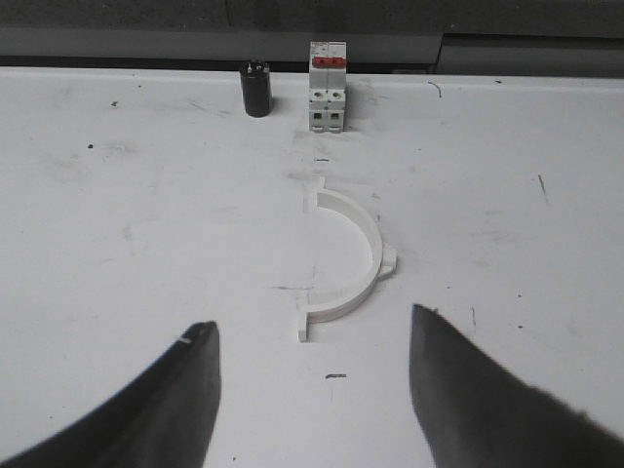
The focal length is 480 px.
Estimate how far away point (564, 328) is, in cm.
37.3
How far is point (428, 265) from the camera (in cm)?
40.7
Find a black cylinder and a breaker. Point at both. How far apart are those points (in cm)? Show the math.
Black cylinder: at (254, 72), depth ~ 47.5 cm
Breaker: at (328, 56), depth ~ 46.0 cm
Difference in the image plane ~ 7.2 cm
Depth difference = 47.5 - 46.0 = 1.5 cm
Distance = sqrt(difference in the image plane**2 + depth difference**2) = sqrt(7.2**2 + 1.5**2) = 7.4 cm
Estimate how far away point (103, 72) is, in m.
0.56
